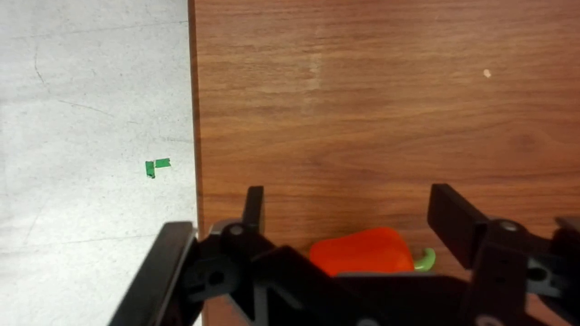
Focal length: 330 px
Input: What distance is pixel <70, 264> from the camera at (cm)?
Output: 92.8
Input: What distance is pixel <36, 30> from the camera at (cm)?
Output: 91.1
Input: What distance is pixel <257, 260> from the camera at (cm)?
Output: 9.2
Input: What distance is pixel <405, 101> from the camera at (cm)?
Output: 21.7
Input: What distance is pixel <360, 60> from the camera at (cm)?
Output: 21.6
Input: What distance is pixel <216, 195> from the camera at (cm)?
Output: 21.7
